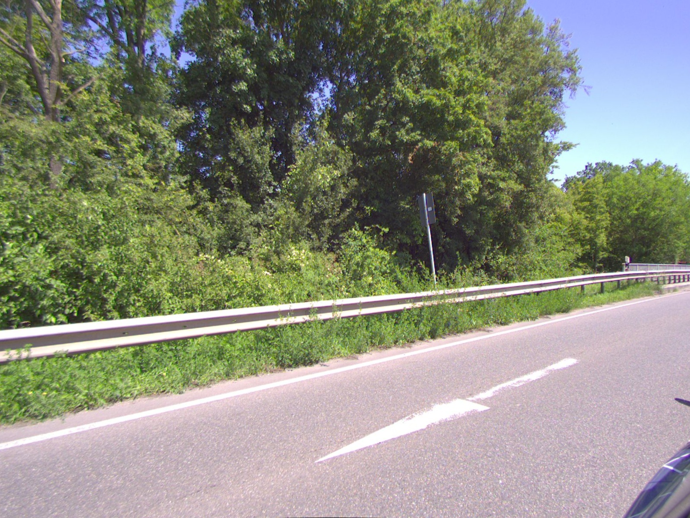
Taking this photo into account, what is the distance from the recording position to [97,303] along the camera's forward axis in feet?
20.8

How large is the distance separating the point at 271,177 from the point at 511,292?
6944 millimetres

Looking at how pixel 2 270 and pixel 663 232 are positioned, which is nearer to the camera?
pixel 2 270

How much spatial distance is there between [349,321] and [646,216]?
67.2m

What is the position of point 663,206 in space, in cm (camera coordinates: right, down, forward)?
(3846, -610, 5285)

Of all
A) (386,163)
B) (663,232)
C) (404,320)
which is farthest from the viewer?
(663,232)

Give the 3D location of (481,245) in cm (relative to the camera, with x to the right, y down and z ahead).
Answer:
(494, -48, 1572)

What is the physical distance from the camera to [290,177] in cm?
1296

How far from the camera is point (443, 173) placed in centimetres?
1209

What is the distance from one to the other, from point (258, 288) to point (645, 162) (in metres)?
74.1

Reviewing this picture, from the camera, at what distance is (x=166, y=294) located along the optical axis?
7.43 meters

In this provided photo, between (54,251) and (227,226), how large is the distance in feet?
13.1

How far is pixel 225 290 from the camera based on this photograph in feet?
26.2

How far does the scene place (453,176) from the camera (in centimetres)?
1163

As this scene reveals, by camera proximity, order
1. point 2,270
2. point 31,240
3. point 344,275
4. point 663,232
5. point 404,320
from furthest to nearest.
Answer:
point 663,232, point 344,275, point 404,320, point 31,240, point 2,270

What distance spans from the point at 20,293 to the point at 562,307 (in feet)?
39.5

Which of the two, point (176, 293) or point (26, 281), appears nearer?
point (26, 281)

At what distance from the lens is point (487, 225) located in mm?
15631

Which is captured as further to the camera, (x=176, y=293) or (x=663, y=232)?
(x=663, y=232)

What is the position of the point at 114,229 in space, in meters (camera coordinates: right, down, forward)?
(-3.58, -0.44, 6.53)

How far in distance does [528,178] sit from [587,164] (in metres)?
66.5

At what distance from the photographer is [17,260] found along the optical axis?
5.52m

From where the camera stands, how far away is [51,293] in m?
5.64
